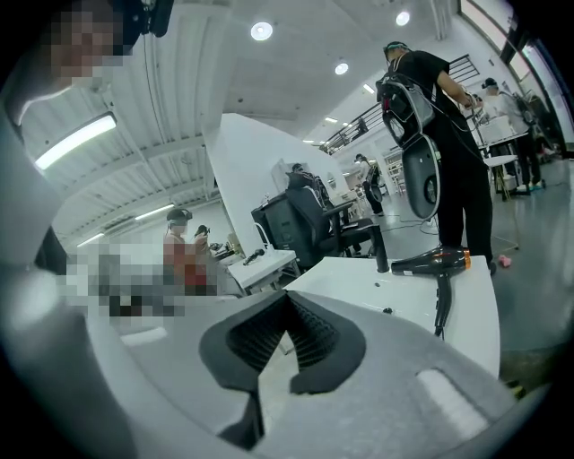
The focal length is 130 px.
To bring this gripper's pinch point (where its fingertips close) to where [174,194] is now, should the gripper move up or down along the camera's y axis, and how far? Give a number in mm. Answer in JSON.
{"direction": "up", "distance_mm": 855}

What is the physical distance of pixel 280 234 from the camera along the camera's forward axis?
1.647 metres

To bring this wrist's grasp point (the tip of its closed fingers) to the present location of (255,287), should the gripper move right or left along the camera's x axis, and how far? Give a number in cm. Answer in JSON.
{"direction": "left", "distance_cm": 22.5}

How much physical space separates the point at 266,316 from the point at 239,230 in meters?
1.662

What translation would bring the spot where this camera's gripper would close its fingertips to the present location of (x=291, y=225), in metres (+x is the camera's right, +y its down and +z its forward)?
(0.069, -0.056, 1.347)

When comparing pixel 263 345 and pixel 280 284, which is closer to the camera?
pixel 263 345

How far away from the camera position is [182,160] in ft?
6.954

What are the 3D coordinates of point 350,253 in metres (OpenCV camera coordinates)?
(0.613, 0.264, 1.213)

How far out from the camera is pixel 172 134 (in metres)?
1.460

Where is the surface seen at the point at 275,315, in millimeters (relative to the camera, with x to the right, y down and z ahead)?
(-7, 61, 83)

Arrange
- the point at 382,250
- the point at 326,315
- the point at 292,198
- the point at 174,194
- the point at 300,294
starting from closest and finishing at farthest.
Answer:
the point at 326,315, the point at 300,294, the point at 382,250, the point at 292,198, the point at 174,194

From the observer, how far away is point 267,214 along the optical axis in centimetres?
170.1

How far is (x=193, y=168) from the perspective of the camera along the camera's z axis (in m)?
2.537

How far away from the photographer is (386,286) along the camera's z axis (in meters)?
0.348

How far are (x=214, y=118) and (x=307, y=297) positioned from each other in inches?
85.51

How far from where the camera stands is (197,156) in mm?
2252

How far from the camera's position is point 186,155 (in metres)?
2.070

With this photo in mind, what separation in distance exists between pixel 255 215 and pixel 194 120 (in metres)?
1.693

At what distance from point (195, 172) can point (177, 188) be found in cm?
71.8

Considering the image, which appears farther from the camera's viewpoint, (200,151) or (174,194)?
(174,194)

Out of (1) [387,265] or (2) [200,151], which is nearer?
(1) [387,265]

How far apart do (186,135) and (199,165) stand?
99.5 centimetres

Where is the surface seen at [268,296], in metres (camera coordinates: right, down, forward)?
(-0.013, 0.051, 0.091)

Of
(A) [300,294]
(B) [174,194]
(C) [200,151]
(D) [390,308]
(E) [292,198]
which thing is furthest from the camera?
(B) [174,194]

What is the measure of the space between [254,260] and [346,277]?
103.1 centimetres

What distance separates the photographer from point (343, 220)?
56.17 inches

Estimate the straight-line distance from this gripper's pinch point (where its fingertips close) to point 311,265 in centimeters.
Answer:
138.8
